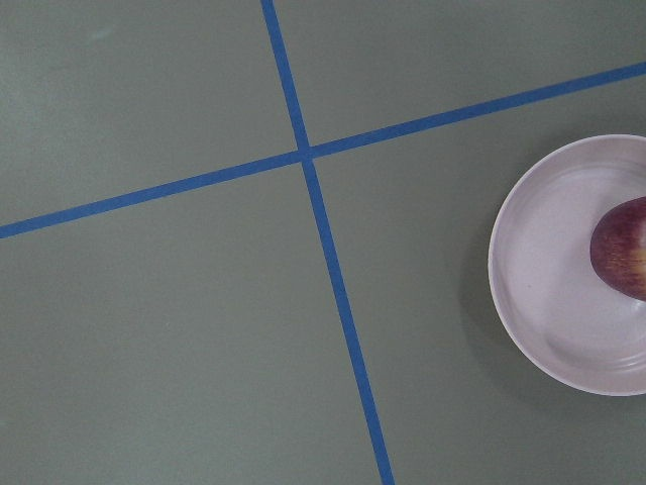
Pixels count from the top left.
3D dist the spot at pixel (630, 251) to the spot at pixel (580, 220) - 6.1 centimetres
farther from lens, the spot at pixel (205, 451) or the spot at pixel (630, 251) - the spot at pixel (205, 451)
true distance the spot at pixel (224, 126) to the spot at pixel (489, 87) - 22.1 centimetres
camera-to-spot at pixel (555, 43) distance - 38.5 centimetres
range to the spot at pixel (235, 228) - 38.8 centimetres
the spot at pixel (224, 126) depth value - 38.9 centimetres
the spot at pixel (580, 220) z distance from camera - 37.4 centimetres
